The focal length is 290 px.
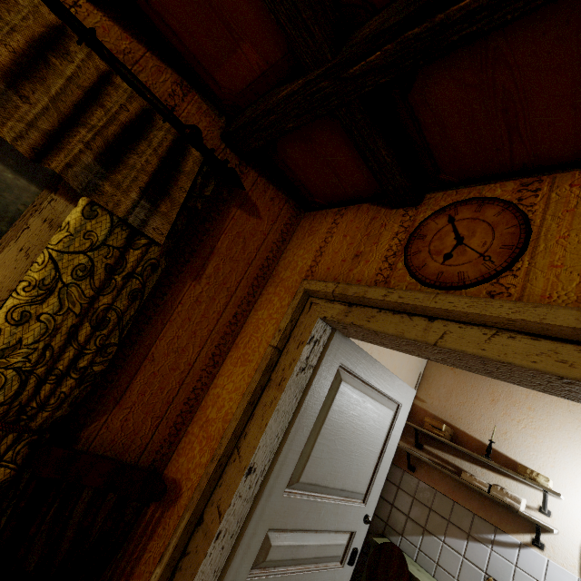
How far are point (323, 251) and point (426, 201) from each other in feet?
1.99

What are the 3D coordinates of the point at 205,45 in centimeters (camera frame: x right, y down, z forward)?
(-39, -112, 133)

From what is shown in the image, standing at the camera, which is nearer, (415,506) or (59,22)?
(59,22)

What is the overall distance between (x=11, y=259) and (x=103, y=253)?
1.09ft

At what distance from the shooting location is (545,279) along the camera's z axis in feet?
3.06

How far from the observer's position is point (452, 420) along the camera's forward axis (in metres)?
3.18

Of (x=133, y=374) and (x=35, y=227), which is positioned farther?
(x=133, y=374)

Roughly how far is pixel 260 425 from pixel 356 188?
1391 millimetres

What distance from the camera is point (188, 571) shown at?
122 cm

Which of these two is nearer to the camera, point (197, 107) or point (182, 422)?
point (197, 107)

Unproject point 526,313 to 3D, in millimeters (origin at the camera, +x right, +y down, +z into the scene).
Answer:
(709, 69, 871)

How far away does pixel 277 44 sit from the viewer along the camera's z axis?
117 centimetres

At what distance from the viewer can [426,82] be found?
1.05 meters

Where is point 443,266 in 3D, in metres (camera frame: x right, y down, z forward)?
(0.62, -0.10, 1.18)

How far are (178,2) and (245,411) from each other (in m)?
1.83

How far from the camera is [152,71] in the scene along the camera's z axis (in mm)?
1429

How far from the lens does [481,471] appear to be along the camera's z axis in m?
2.81

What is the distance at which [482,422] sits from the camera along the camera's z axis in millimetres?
3002

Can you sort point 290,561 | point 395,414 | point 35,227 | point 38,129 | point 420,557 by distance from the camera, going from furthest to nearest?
point 420,557, point 395,414, point 290,561, point 35,227, point 38,129

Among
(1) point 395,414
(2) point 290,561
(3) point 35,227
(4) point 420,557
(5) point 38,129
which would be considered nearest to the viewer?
(5) point 38,129

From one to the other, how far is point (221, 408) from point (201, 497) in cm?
41

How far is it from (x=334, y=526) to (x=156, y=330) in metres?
1.53

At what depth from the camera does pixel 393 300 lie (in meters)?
1.20
